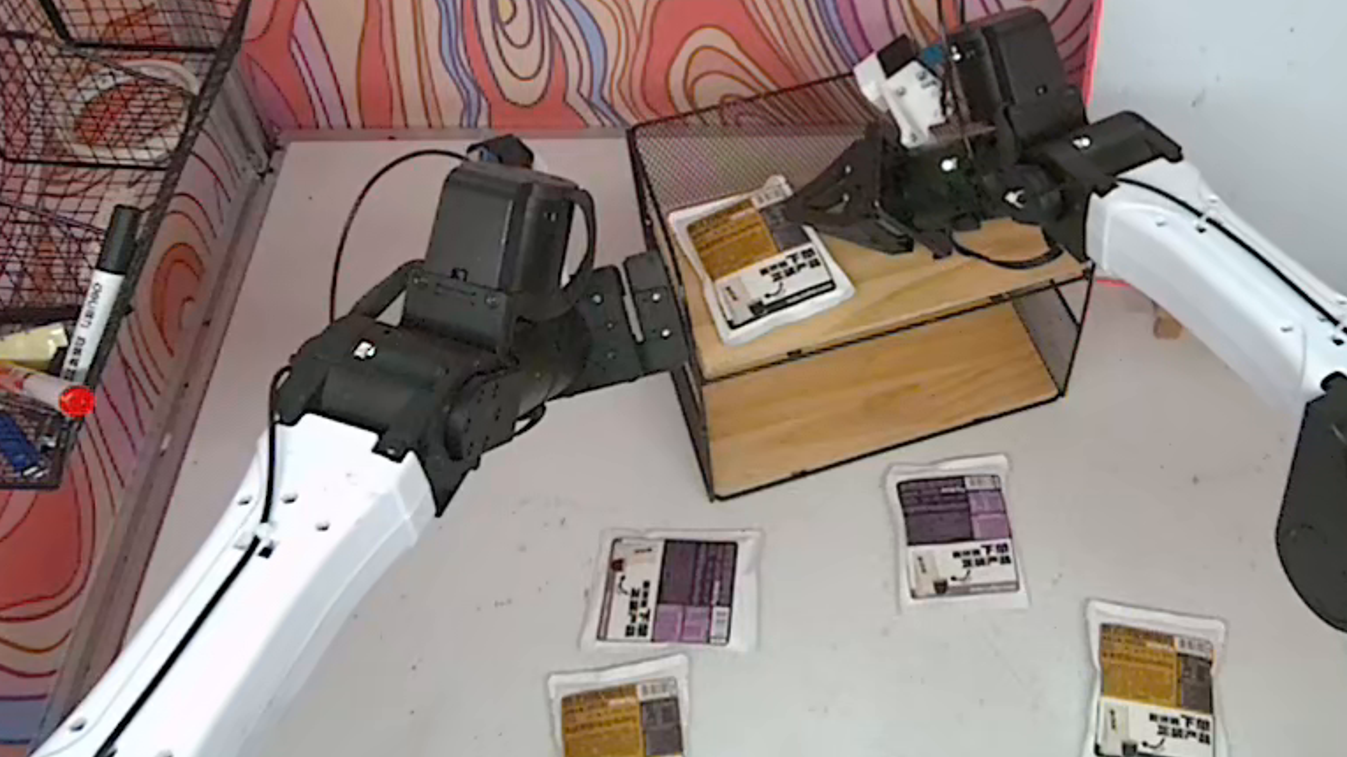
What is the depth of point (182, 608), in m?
0.459
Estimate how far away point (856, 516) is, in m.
0.983
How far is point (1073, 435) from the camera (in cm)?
102.3
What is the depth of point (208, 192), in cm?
119.7
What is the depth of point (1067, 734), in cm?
86.9
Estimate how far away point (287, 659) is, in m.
0.468
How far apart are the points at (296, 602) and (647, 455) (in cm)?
53.2
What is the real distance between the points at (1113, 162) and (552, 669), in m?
0.514
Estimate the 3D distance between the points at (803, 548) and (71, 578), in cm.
55.4
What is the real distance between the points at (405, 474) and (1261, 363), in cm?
39.5
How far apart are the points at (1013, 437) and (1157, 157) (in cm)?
36.5
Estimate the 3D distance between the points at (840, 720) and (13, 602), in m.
0.587
